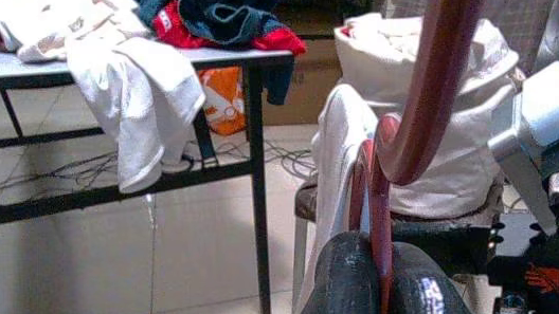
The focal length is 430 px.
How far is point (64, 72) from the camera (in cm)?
59.5
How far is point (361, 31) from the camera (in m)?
0.851
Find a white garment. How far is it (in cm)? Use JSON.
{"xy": [140, 88], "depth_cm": 62.7}
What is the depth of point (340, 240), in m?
0.085
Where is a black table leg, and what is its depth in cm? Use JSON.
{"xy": [251, 74], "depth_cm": 76.5}
